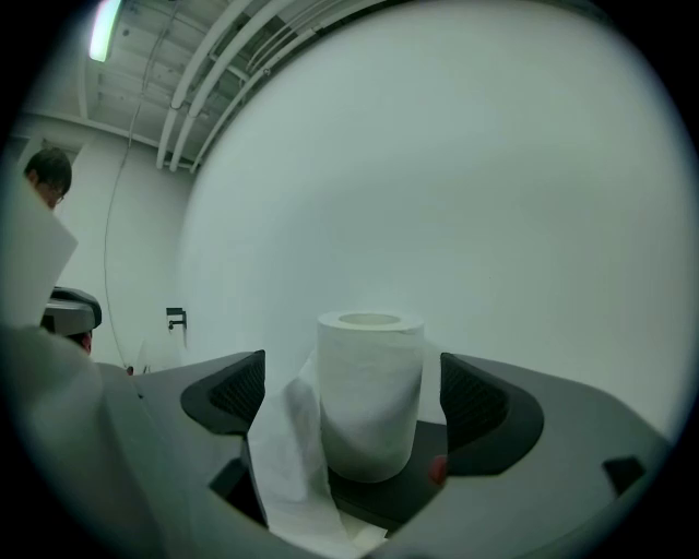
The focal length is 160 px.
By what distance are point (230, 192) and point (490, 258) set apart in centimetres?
54.3

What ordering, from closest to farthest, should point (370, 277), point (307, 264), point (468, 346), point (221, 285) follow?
1. point (468, 346)
2. point (370, 277)
3. point (307, 264)
4. point (221, 285)

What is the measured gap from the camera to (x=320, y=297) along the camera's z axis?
0.16 metres

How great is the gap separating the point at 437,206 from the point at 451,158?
49 mm

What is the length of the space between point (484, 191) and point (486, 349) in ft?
0.38

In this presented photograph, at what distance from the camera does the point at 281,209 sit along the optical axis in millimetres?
220

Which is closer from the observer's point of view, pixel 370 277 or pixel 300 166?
pixel 370 277

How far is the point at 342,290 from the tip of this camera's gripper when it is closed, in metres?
0.06

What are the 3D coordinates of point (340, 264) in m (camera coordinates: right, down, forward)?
(-0.008, -0.010, 0.155)

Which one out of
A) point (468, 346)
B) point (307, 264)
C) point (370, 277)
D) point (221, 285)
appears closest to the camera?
point (468, 346)

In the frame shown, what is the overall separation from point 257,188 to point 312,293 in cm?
26.5

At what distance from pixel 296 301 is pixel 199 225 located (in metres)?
0.68

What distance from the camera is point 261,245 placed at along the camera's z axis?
237mm

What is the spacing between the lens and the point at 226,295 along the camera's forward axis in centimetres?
29.3

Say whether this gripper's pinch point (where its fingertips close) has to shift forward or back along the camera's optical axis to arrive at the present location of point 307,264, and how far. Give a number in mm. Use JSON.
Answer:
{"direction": "forward", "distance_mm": 71}

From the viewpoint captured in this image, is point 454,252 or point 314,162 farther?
point 314,162

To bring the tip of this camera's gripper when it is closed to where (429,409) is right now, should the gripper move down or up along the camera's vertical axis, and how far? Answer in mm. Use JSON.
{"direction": "down", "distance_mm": 51}

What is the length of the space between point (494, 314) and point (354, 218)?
0.454 feet

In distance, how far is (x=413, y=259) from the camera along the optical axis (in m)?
0.12

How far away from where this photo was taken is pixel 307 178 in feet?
0.65

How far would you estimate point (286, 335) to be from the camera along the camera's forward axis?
18.5 centimetres

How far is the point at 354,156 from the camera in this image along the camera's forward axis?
0.16 metres

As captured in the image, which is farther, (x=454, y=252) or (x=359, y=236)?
(x=359, y=236)

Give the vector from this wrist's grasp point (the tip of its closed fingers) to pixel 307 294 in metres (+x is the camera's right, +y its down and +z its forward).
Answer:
(-0.037, -0.033, 0.067)

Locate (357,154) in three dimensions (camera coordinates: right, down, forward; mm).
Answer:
(10, -136, 160)

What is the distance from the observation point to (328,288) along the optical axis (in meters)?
0.16

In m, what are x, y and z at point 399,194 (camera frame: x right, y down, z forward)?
(0.044, -0.070, 0.131)
